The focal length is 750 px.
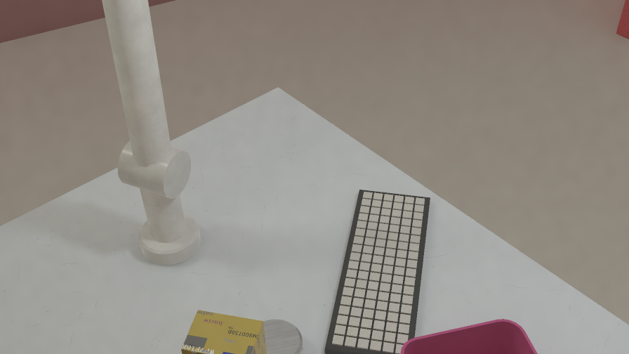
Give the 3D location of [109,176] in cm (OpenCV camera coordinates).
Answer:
(-39.5, -0.1, 144.1)

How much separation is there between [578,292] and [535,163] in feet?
5.63

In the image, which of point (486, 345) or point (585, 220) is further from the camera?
point (585, 220)

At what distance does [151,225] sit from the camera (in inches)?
48.90

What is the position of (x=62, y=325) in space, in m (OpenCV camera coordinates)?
(-0.396, 0.233, 1.179)

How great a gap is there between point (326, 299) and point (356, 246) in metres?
0.12

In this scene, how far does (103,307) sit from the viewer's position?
1.20 m

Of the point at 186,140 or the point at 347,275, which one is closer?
the point at 347,275

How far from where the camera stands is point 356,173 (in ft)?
4.71

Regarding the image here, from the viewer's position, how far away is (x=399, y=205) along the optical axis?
134.2 cm

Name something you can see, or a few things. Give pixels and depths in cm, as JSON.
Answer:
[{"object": "keyboard", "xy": [380, 275], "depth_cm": 122.4}]

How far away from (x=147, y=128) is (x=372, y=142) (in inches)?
75.95

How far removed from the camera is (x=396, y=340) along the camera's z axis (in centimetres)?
112.5

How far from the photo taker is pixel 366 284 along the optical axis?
1211 millimetres

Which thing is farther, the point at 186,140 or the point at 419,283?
the point at 186,140

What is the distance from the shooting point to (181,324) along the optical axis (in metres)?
1.18

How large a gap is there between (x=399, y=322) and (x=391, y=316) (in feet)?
0.05

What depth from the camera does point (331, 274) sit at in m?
1.25
